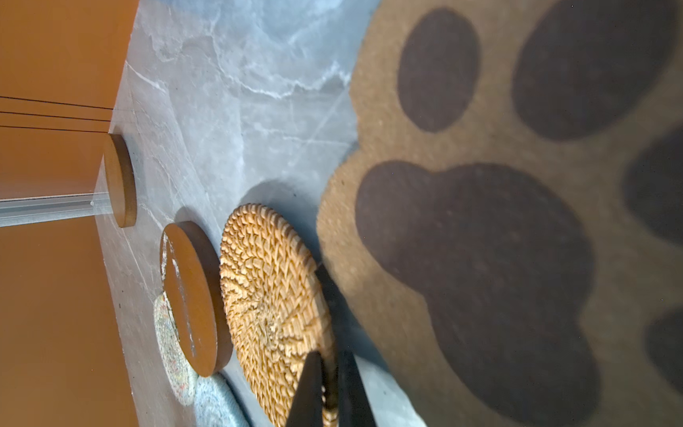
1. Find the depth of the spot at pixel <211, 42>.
143mm
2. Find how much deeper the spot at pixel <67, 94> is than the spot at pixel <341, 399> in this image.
252mm
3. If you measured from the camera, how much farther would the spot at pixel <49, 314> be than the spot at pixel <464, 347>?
495mm
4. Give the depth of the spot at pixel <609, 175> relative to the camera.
47mm
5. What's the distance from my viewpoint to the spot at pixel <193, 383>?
237mm
